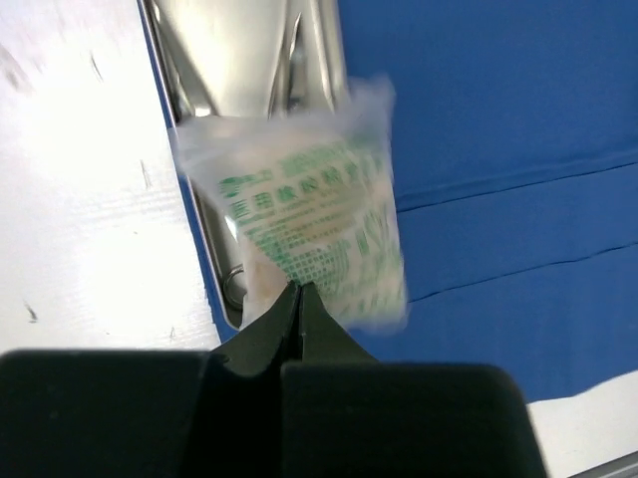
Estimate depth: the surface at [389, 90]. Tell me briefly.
About 233 millimeters from the camera.
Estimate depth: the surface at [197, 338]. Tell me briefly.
About 252 millimeters from the camera.
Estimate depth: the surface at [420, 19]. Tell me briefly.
About 225 millimeters from the camera.
